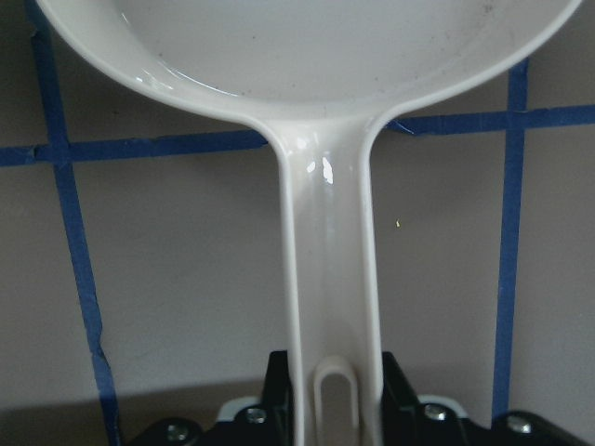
If you measured from the camera, would the surface at [336, 68] or the surface at [330, 308] be closer?
The surface at [330, 308].
How much farther away does the surface at [269, 216] sit than the surface at [388, 112]?
Approx. 8.3 cm.
At what distance from the camera does the surface at [335, 401] appear?
Approx. 14.3 cm.
Which of the surface at [14, 86] and the surface at [171, 100] is at the front, depth-wise?
The surface at [171, 100].
So how far is the surface at [171, 100] from the surface at [388, 112]?
Approx. 7.7 cm.
What is the true 3D distance from the surface at [335, 401] to the surface at [269, 216]?
Approx. 11.2 cm.
distance the surface at [336, 68] and the surface at [14, 86]
Approx. 16.0 cm.
